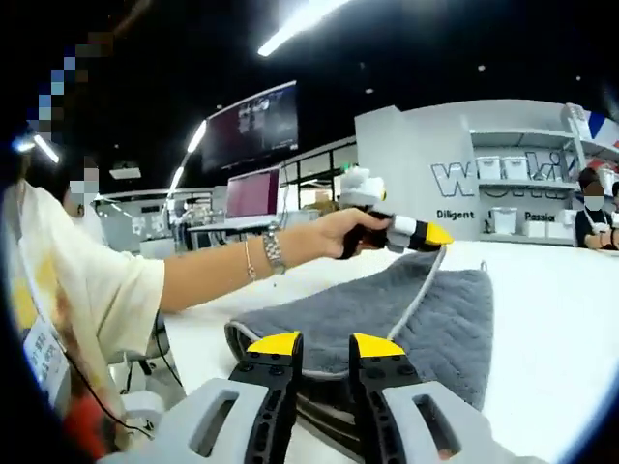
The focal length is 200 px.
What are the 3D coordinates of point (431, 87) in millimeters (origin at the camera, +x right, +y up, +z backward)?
(1448, 2040, -1818)

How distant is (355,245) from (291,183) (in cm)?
513.8

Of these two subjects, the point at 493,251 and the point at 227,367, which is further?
the point at 493,251

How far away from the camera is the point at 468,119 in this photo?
6.133 ft

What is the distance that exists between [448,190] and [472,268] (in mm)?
2395

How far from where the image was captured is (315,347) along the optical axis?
0.446ft

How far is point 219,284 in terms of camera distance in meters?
0.245

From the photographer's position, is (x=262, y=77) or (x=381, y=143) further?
(x=381, y=143)

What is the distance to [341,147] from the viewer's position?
399.9cm

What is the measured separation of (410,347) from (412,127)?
3.146m

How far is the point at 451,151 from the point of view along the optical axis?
2.154 meters

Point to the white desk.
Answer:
[551, 319]

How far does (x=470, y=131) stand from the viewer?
1.465 metres

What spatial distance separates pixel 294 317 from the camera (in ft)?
0.574

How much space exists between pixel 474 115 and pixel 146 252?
5.279 m

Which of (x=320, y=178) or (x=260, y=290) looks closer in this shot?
(x=260, y=290)

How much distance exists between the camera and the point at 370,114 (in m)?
2.697

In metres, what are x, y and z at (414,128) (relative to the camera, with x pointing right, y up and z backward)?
(1.342, 1.656, -2.414)
